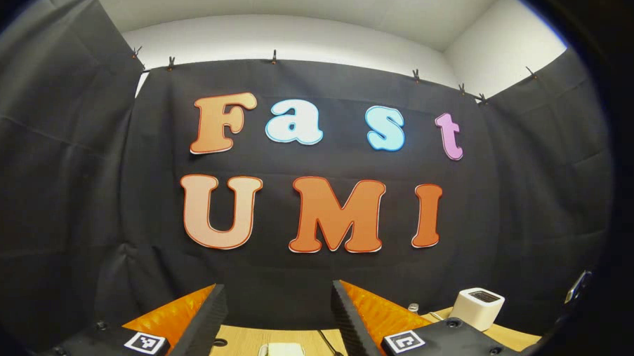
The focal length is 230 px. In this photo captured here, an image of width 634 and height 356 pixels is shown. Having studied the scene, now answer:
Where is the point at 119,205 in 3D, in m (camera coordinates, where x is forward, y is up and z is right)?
(0.590, -0.115, -0.729)

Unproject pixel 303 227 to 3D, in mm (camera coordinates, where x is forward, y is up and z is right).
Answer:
(764, -195, -43)

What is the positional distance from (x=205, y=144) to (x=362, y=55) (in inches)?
61.38

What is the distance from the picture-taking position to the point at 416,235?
2.801 feet

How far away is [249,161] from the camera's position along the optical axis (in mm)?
806

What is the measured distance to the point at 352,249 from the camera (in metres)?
0.781

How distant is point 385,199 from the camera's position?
2.784 feet

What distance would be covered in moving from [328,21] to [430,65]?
3.718 feet

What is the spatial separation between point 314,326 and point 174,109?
1221 mm

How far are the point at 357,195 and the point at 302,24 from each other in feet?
6.024

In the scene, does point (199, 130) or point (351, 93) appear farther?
point (351, 93)

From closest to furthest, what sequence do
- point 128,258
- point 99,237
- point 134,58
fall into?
point 99,237, point 128,258, point 134,58

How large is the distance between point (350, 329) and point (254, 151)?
802 millimetres

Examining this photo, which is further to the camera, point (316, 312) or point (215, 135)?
point (215, 135)

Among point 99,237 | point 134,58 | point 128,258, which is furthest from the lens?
point 134,58

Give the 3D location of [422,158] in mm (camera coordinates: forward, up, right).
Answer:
(929, 99, 478)

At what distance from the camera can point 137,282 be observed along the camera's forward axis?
550 millimetres

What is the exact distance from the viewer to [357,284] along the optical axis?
2.514 ft

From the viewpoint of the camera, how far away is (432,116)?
3.336 ft

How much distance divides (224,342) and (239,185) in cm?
62.6

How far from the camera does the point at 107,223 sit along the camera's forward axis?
1.672 ft

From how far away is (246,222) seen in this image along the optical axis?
0.738 meters

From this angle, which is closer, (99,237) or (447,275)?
(99,237)
